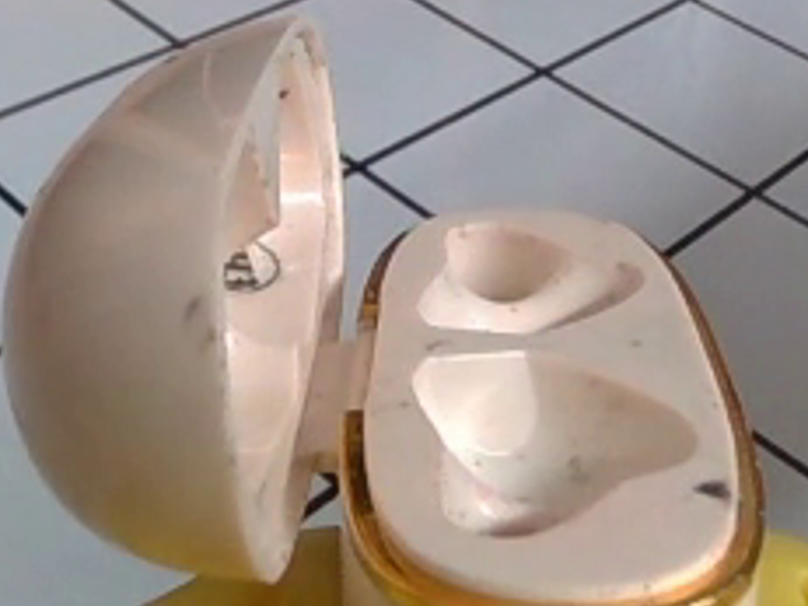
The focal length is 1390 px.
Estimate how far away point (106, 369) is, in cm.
7.3
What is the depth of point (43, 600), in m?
0.33
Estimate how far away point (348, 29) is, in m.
0.56
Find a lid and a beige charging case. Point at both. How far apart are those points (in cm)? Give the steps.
Lid: pixel (173, 285), depth ≈ 7.3 cm
Beige charging case: pixel (522, 422), depth ≈ 7.9 cm
Gap in the image plane ≈ 2.0 cm
Depth gap = 7.9 - 7.3 = 0.6 cm
Straight-line distance = √(gap in the image plane² + depth gap²) = √(2.0² + 0.6²) = 2.1 cm
